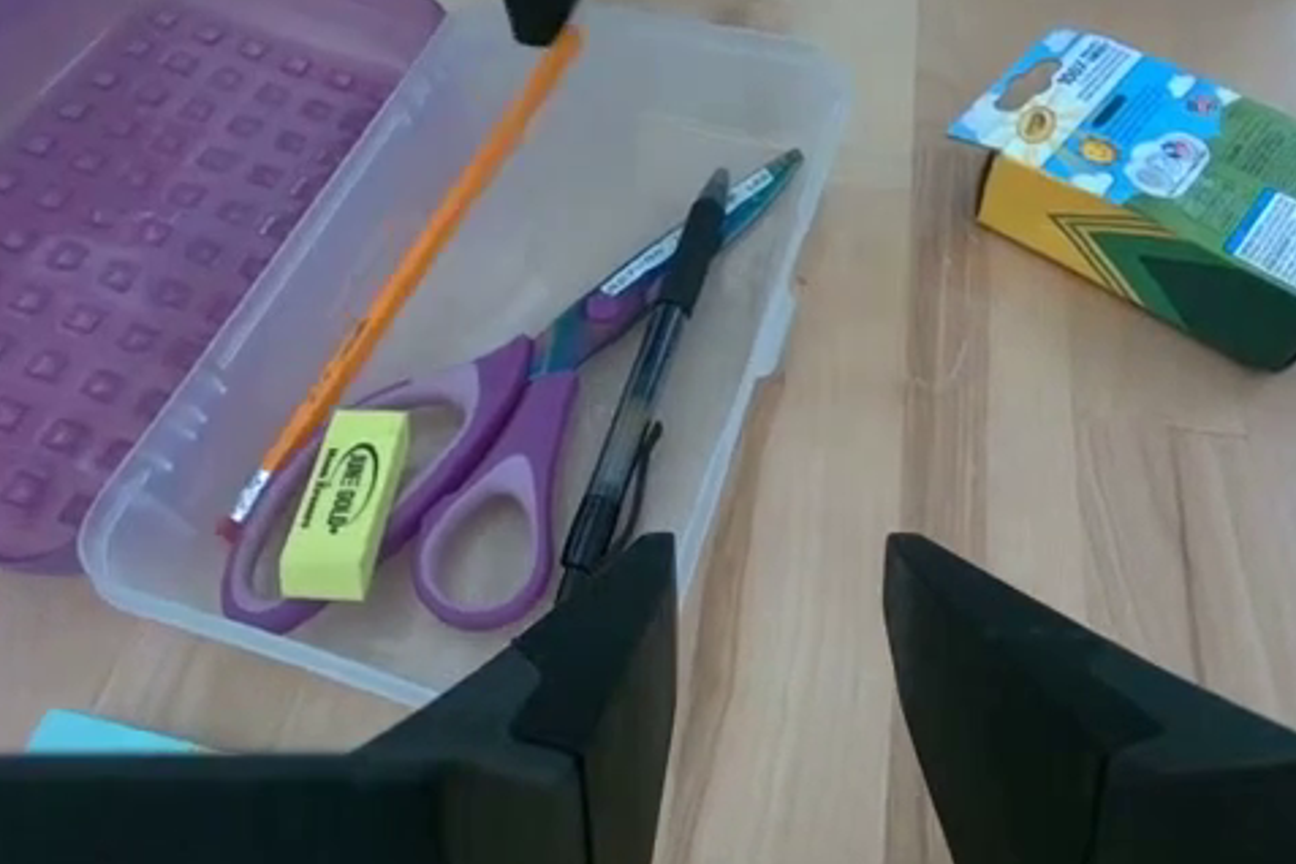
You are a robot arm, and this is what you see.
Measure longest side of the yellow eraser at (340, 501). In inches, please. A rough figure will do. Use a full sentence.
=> At its longest, the yellow eraser at (340, 501) measures roughly 2 inches.
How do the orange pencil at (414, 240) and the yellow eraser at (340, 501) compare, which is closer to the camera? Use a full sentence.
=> Comparing the orange pencil at (414, 240) and the yellow eraser at (340, 501), the smaller distance from the camera belongs to the yellow eraser.
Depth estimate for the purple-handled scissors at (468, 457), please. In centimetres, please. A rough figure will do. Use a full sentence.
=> The range from the camera to the purple-handled scissors at (468, 457) is 22 centimetres.
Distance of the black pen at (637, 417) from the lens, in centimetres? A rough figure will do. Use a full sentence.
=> The range from the camera to the black pen at (637, 417) is 23 centimetres.
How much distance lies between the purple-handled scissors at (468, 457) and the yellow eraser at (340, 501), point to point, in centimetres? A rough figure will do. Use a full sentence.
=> The straight-line distance between the purple-handled scissors at (468, 457) and the yellow eraser at (340, 501) is 3 centimetres.
